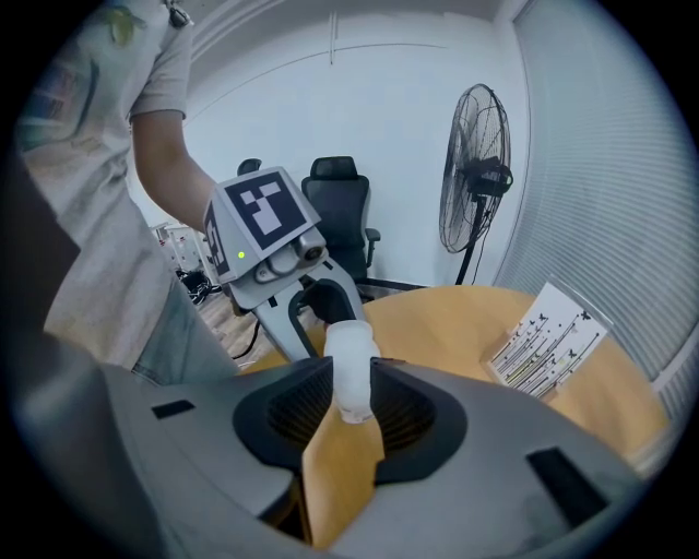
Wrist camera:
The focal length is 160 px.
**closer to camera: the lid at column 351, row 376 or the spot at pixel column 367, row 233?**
The lid at column 351, row 376.

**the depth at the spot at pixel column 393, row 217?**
1285 mm from the camera.

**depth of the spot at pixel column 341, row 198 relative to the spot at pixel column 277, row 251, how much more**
By about 1081 mm.

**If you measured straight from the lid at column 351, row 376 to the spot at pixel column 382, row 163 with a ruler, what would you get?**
That's roughly 1378 mm.

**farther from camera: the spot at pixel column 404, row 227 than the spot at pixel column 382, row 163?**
Yes.

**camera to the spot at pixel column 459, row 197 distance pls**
735 mm or so.

